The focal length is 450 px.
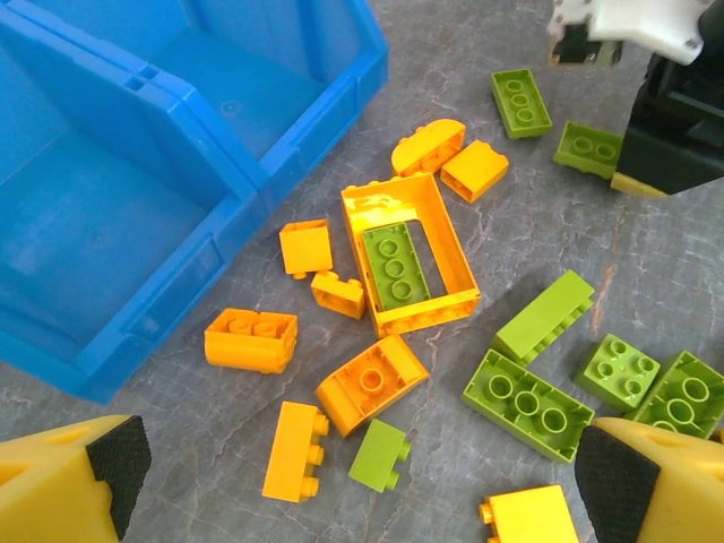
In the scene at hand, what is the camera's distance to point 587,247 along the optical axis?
0.307m

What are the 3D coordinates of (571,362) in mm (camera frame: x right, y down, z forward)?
(133, 55, 273)

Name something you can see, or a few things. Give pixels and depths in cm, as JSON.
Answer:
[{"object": "loose legos", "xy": [373, 390], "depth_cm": 25.1}]

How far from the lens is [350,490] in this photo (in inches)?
9.85

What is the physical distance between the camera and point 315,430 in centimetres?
24.1

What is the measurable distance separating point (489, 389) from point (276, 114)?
0.275m

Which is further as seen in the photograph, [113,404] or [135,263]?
[135,263]

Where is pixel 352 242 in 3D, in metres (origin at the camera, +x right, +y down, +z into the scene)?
(-0.003, -0.020, 0.305)

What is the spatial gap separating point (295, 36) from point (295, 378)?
27.2 centimetres

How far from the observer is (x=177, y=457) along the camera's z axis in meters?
0.264

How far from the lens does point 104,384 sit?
245mm

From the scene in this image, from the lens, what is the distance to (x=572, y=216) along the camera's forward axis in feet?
1.042

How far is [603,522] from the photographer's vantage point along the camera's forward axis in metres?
0.085

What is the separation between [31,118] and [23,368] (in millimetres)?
240

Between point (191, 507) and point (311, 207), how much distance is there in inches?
8.26

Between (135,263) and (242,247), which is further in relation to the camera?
(135,263)

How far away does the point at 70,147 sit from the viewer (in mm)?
372

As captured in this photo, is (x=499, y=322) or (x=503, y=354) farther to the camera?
(x=499, y=322)
